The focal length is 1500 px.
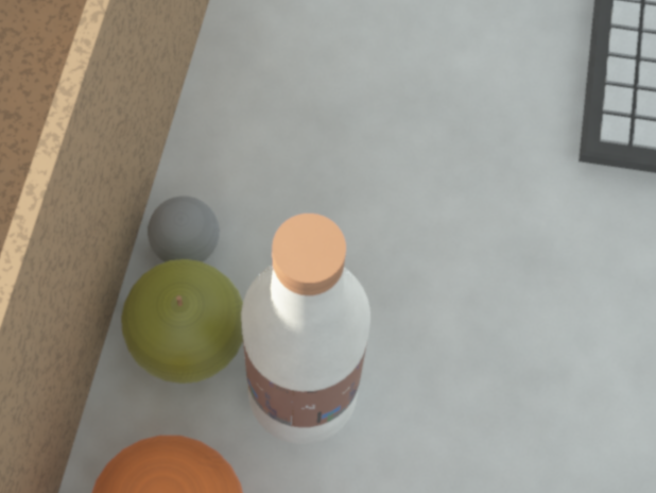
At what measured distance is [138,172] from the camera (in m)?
0.814

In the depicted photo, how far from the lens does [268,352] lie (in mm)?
680

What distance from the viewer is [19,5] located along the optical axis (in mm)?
899

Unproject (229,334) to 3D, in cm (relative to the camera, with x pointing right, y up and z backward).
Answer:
(-5.1, -4.6, -78.6)

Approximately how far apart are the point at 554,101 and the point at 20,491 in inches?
15.31

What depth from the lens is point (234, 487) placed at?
0.753 m

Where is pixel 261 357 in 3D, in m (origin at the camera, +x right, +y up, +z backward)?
(-0.030, -0.051, -0.686)

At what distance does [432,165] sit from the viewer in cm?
87.4

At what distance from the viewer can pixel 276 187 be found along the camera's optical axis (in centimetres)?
86.7

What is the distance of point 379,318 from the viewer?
0.842 m

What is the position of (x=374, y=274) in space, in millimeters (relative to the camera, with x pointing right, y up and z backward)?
(26, -16, -850)

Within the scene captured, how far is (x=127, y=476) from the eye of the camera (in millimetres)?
738

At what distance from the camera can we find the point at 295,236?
2.003ft
